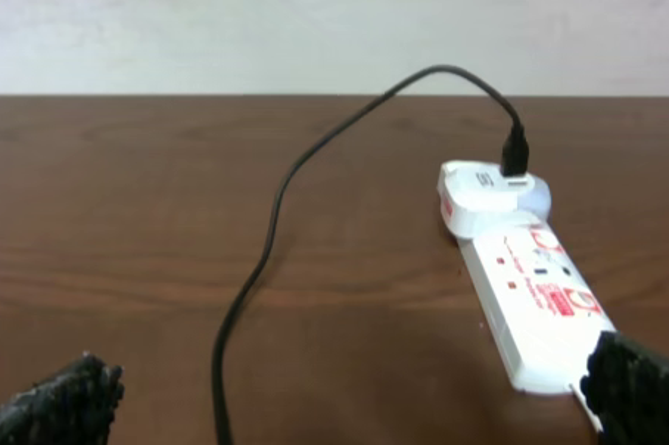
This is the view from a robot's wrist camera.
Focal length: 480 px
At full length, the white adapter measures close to 15.5 centimeters.
